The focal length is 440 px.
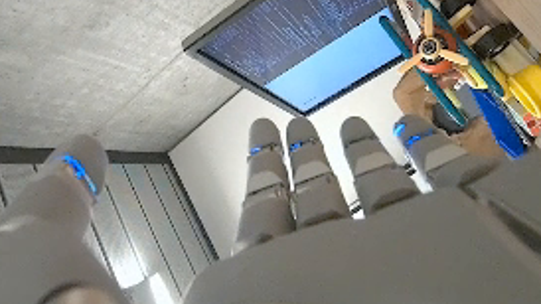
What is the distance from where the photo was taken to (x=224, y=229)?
262.3 cm

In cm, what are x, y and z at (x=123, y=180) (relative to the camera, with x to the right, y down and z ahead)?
(-78.9, 13.5, 226.1)

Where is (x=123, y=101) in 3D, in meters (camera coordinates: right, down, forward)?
(-0.700, -0.220, 1.979)

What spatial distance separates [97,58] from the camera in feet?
5.31

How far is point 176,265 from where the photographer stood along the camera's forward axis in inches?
89.96

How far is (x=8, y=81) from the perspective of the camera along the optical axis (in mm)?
1444

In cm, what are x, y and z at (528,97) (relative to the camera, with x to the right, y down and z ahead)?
(42.5, -8.8, 77.9)

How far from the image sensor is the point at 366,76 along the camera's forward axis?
1215 mm

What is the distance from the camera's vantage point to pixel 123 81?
1843 millimetres

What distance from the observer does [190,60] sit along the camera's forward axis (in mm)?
2024

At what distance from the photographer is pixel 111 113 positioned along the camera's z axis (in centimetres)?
201.2

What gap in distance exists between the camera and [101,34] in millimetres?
1517
